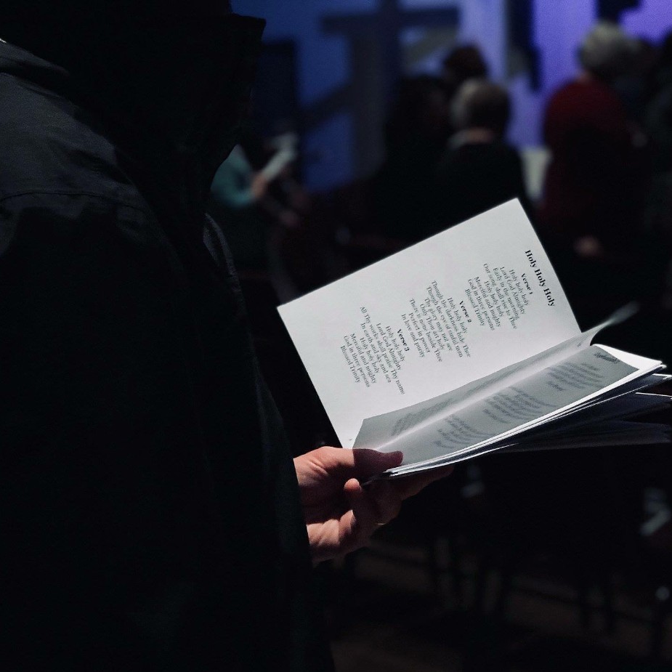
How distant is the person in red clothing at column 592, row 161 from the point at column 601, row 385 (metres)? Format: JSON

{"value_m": 3.29}

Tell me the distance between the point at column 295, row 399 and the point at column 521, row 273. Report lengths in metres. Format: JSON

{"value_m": 1.57}

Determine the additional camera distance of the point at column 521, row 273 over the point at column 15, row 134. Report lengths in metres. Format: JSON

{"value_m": 0.40}

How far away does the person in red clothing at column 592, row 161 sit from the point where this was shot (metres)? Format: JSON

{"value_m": 4.58}

